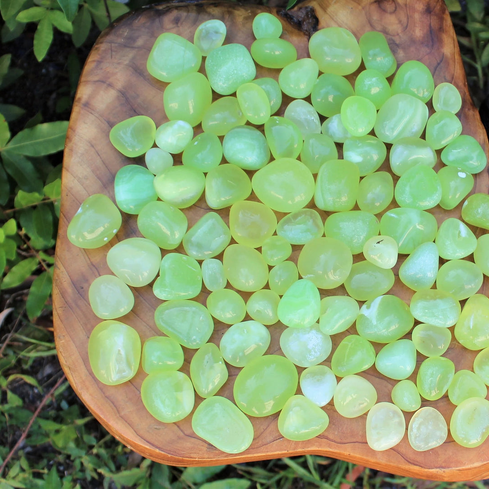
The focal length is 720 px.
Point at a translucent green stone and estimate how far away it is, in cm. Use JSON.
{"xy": [265, 385], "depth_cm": 32.4}
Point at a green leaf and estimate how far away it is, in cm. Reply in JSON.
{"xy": [39, 139], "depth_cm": 36.6}
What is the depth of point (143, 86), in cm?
35.4
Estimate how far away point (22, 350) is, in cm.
43.0
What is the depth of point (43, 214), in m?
0.372
